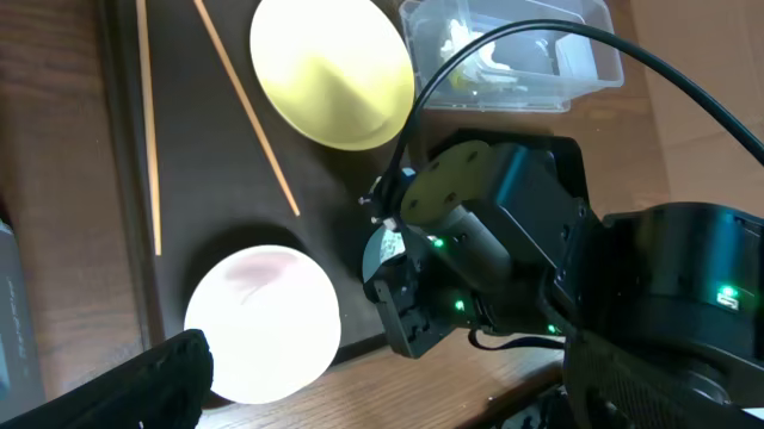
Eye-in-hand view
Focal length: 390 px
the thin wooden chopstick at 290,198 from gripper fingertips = 295 millimeters
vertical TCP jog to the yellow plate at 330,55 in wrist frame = up by 44 millimeters
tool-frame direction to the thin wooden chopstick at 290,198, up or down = down
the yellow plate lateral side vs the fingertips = left
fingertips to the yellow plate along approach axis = 376 millimeters
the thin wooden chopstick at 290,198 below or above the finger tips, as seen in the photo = above
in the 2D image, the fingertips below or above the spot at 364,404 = above
